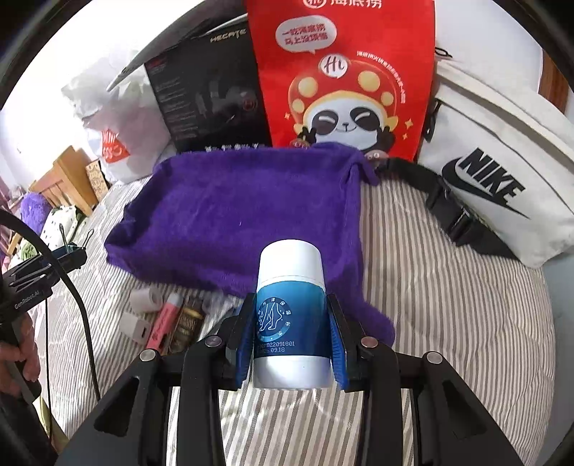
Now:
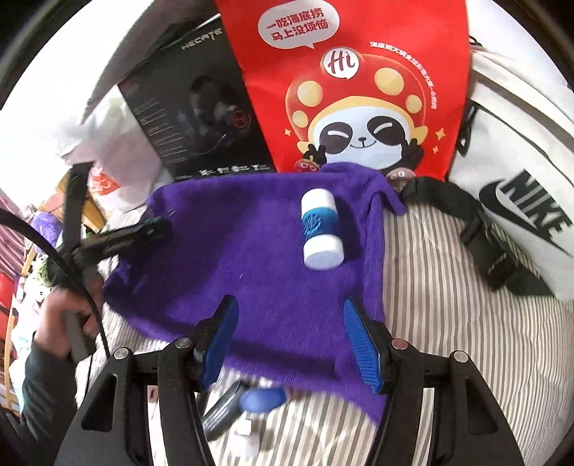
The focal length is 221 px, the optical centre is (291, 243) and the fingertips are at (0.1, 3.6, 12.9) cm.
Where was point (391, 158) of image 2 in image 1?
[368, 141]
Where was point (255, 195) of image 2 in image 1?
[255, 164]
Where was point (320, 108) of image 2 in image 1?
[314, 98]
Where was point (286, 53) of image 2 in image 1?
[293, 55]
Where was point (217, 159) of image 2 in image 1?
[222, 138]
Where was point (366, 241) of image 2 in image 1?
[346, 200]
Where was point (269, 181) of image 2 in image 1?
[267, 153]
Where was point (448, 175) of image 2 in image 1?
[416, 158]
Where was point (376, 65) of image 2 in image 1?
[360, 68]
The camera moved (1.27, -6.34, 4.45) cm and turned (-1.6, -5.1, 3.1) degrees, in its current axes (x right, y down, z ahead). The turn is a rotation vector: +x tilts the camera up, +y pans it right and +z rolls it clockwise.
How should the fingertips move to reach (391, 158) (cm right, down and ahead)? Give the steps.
Match in image 1: (368, 141)
Lens distortion: too large to triangulate
Depth by eye ~ 21.9 cm
Right of the camera ~ 11.3 cm
Down from the camera ~ -9.6 cm
From the fingertips = (right, down, depth) - fingertips = (11.3, -9.6, 21.9) - (0.1, 3.6, 12.9) = (11.2, -13.2, 9.0) cm
Between the fingers? no
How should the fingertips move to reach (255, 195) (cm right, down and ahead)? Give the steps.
Match in image 1: (255, 164)
Lens distortion: too large to triangulate
Depth by eye ~ 27.2 cm
Right of the camera ~ -4.5 cm
Down from the camera ~ -6.1 cm
From the fingertips = (right, down, depth) - fingertips = (-4.5, -6.1, 27.2) - (0.1, 3.6, 12.9) = (-4.6, -9.7, 14.3) cm
Between the fingers? no
